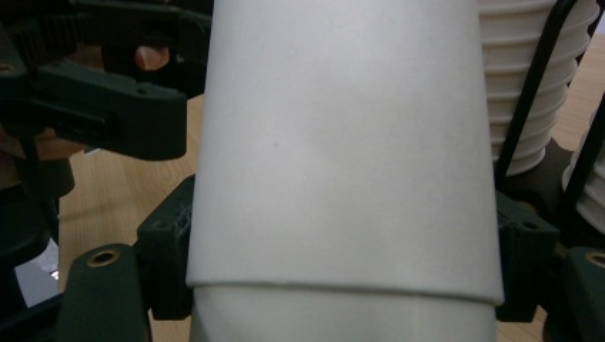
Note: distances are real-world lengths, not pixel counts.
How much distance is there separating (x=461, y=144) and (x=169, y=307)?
71mm

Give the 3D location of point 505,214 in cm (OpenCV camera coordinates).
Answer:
(4.9, 1.1, 7.4)

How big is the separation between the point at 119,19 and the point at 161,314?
0.458 feet

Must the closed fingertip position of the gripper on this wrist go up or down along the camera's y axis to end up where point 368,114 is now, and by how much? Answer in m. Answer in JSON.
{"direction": "up", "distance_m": 0.017}

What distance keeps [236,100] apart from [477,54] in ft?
0.173

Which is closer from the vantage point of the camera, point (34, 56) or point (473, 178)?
point (473, 178)

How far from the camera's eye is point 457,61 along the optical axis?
6.3 centimetres

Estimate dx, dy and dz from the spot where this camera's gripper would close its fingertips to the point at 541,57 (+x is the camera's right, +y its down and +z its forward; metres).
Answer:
(0.103, -0.059, 0.031)

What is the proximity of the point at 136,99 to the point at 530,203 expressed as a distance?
0.731 feet

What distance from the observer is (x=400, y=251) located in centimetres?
5.4

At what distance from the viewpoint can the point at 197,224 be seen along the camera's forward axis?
6.6 cm

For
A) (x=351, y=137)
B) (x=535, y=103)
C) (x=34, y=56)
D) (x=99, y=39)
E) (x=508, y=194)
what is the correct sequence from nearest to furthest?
(x=351, y=137)
(x=34, y=56)
(x=99, y=39)
(x=535, y=103)
(x=508, y=194)

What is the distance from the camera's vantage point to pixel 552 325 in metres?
0.065

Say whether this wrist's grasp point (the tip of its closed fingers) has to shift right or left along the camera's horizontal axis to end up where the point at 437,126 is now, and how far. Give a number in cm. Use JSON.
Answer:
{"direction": "right", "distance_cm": 1.7}

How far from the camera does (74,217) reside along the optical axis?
272 millimetres

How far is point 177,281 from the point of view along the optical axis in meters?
0.068

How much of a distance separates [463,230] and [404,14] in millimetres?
42

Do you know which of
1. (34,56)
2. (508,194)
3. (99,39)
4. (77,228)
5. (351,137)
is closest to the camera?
(351,137)

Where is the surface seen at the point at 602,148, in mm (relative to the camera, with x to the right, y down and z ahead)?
(144, -10, 148)

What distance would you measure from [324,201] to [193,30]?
0.467ft

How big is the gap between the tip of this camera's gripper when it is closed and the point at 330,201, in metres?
0.058

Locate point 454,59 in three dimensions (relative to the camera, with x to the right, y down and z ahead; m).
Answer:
(0.031, -0.023, 0.062)

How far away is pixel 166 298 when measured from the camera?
2.72 inches

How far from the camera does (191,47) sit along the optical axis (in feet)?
0.540

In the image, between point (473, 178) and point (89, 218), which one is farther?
point (89, 218)

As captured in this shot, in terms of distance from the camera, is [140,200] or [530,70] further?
[140,200]

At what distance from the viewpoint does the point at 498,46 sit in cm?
15.2
